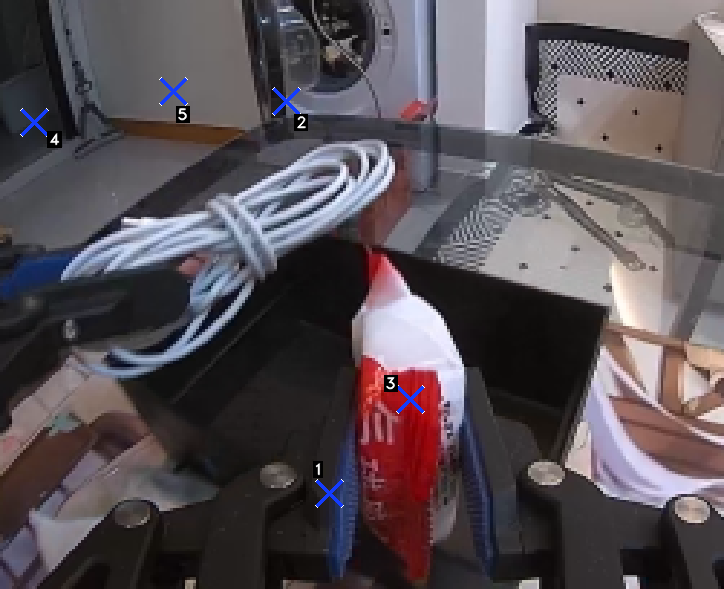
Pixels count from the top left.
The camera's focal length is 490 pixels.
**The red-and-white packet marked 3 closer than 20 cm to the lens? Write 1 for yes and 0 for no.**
1

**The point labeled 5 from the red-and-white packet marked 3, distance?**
197.5 cm

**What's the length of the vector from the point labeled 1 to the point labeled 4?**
338.5 cm

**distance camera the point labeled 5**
171.8 cm

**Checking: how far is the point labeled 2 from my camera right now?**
97.5 cm

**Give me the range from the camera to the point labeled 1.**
7.9 cm

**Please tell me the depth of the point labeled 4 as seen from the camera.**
245.2 cm

